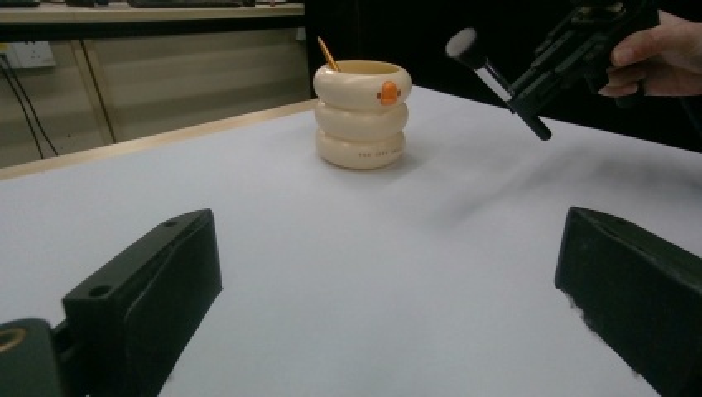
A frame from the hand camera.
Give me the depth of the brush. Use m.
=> around 0.300 metres
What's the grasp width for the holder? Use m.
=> around 0.096 metres
